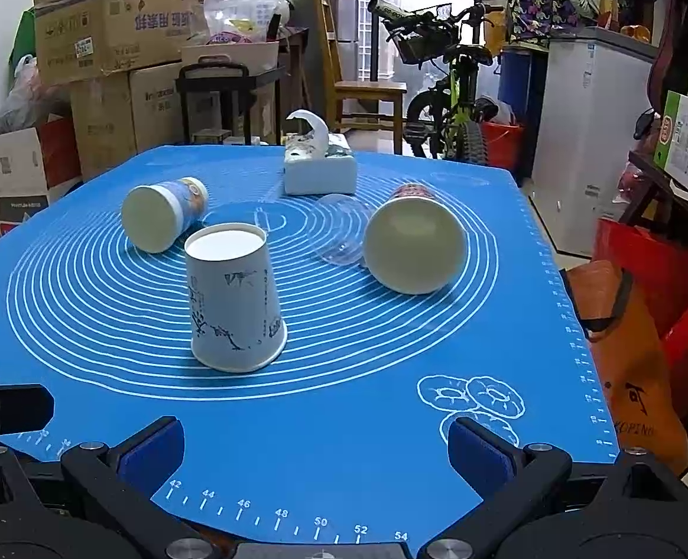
Depth reading at pixel [320, 130]? Use centimetres. Number only.
Answer: 51.6
Compare the depth of pixel [21, 357] and pixel [159, 139]; which is closer to the camera?
Answer: pixel [21, 357]
Report the depth value at pixel [522, 188]. Use centimetres. Number only.
Answer: 201.8
Could you check if pixel [571, 148] is closer to the camera than 72 cm? Yes or no?
Answer: no
Camera-wise, pixel [431, 0] or pixel [682, 380], which is closer?
Answer: pixel [682, 380]
